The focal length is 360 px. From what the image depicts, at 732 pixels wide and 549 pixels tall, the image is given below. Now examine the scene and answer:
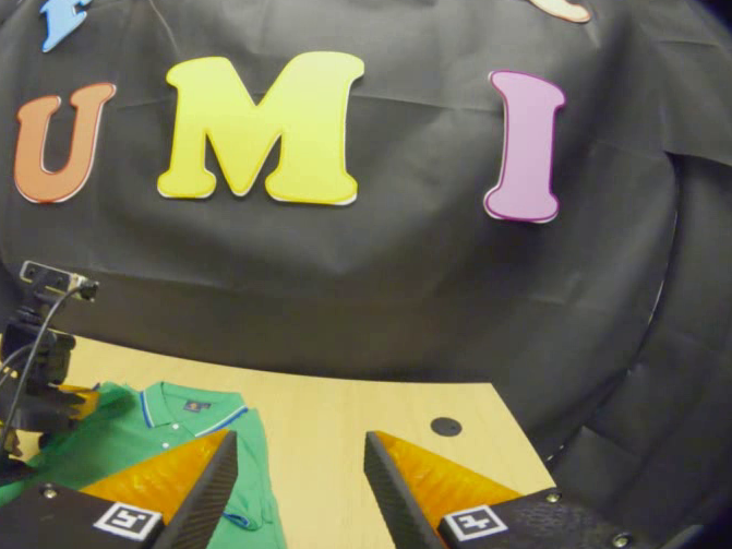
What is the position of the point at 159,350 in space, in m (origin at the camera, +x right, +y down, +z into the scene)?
(-0.416, 0.180, 0.608)

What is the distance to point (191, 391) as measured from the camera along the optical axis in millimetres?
504

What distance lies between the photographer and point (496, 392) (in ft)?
2.078

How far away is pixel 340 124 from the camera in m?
0.523

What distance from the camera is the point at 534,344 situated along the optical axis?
660 millimetres

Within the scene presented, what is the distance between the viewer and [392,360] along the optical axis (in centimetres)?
65.8

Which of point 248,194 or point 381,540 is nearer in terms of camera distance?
point 381,540

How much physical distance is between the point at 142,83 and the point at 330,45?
36.6 centimetres

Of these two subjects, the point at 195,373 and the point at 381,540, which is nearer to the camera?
the point at 381,540

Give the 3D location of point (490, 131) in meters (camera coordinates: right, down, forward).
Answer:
(0.224, -0.274, 0.528)

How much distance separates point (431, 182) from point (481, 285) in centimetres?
22.4

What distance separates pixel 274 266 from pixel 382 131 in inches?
12.43

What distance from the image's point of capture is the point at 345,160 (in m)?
0.538

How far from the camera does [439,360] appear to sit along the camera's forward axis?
26.25 inches

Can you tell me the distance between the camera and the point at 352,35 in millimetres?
488

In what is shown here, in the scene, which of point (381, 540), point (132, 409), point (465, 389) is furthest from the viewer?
point (465, 389)

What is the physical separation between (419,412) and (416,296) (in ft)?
0.756

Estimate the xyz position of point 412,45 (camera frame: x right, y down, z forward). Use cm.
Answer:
(10.9, -46.5, 49.8)

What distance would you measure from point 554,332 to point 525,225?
0.267 m

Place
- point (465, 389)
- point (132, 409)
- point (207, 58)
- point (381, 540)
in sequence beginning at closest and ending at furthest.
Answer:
point (381, 540) → point (132, 409) → point (207, 58) → point (465, 389)

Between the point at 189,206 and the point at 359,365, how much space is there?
18.08 inches

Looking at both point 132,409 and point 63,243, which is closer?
point 132,409

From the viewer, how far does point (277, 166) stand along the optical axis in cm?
53.4
